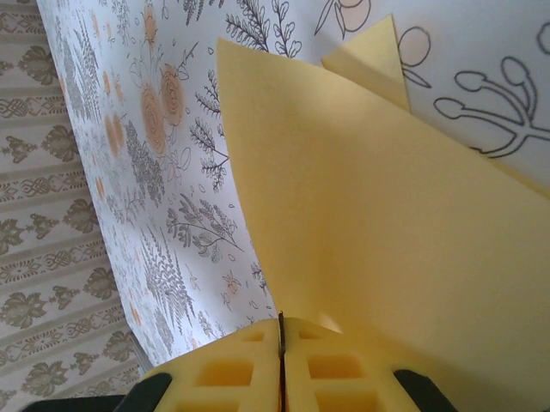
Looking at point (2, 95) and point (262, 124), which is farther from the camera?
point (2, 95)

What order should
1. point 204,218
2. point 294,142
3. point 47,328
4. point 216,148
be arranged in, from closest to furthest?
point 294,142 → point 216,148 → point 204,218 → point 47,328

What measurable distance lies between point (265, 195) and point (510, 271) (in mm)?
63

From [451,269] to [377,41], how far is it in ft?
0.156

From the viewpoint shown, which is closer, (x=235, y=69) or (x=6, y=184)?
(x=235, y=69)

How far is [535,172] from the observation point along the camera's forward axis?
51 millimetres

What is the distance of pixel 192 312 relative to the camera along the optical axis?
23.6 cm

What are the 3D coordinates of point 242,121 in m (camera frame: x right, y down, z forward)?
(-0.010, -0.025, 0.099)

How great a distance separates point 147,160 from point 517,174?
0.225 metres

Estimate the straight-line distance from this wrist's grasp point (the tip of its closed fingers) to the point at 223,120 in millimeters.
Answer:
66

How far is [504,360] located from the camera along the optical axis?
6.1 centimetres

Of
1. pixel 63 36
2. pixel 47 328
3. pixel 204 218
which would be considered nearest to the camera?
pixel 204 218

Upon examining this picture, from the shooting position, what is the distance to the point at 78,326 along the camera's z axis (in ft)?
2.143

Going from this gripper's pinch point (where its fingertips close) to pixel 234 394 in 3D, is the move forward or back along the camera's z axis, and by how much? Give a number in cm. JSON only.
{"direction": "back", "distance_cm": 3.6}

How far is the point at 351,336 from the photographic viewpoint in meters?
0.088

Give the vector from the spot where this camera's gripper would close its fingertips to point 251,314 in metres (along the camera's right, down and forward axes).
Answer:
(-0.013, 0.014, 0.060)

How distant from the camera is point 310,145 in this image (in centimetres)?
8.4

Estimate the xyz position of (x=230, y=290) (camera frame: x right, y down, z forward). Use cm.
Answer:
(-2.3, 4.2, 16.6)

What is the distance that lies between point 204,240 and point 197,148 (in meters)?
0.051

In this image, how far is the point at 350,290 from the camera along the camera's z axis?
0.279 feet

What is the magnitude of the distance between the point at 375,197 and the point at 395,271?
17 mm

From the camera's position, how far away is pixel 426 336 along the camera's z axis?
0.071 meters

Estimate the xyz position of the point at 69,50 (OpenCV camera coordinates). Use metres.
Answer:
(-0.256, -0.191, 0.407)

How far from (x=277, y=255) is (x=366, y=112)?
2.01 inches

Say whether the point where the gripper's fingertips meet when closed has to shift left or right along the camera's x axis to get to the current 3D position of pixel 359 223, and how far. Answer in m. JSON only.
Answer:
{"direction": "right", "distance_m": 0.018}

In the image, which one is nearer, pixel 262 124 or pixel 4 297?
pixel 262 124

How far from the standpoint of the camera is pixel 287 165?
0.092m
